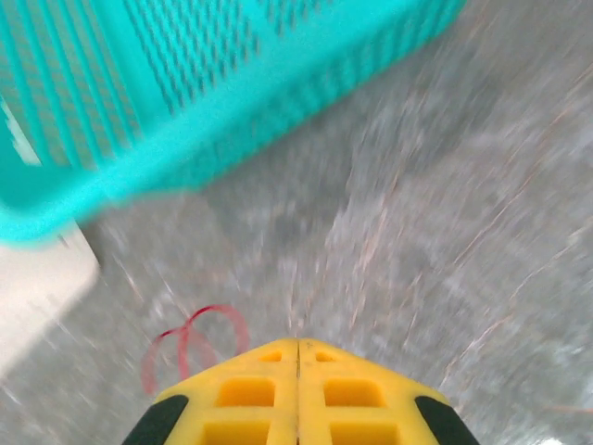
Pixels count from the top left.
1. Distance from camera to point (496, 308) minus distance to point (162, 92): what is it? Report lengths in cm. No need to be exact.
Approximately -8 cm.
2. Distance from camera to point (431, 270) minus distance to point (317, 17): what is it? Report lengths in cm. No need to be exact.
Approximately 8 cm.
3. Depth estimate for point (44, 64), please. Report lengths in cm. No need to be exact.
Approximately 20 cm.
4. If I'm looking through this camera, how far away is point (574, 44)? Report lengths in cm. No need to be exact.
Approximately 18 cm.
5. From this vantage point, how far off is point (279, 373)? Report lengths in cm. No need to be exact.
Approximately 7 cm.
